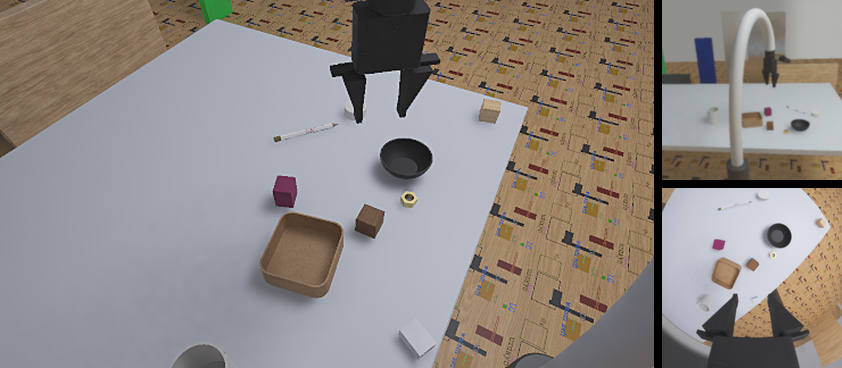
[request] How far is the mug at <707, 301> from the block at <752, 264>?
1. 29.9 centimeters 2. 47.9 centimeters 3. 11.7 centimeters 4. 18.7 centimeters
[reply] 1
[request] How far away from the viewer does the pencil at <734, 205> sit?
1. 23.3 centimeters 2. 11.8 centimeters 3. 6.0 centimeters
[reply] 1
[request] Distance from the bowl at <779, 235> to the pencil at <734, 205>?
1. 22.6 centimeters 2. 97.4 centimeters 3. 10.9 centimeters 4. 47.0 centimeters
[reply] 1
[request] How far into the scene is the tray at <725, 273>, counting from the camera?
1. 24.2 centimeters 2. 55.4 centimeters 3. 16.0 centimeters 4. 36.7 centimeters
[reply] 4
